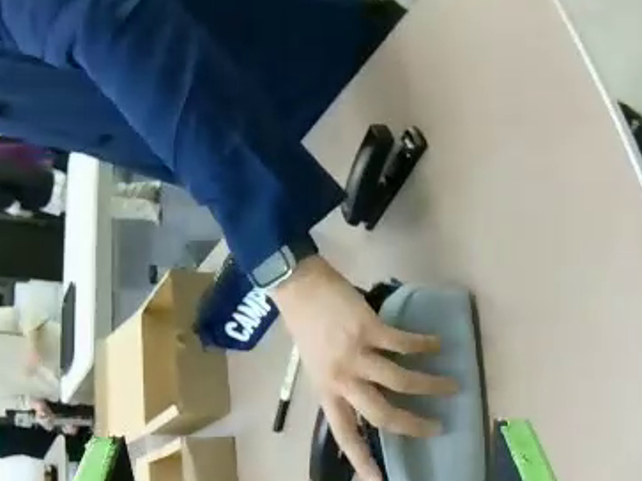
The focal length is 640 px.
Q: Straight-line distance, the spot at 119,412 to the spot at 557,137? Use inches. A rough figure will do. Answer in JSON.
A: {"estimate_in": 38}
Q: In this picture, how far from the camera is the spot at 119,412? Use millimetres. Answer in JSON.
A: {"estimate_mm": 1155}
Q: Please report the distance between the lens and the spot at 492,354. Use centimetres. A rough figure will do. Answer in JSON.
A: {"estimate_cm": 52}
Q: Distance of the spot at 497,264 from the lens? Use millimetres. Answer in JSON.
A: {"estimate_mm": 526}
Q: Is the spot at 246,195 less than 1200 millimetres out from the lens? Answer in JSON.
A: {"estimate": true}
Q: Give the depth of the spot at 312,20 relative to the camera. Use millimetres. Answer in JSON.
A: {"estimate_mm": 836}
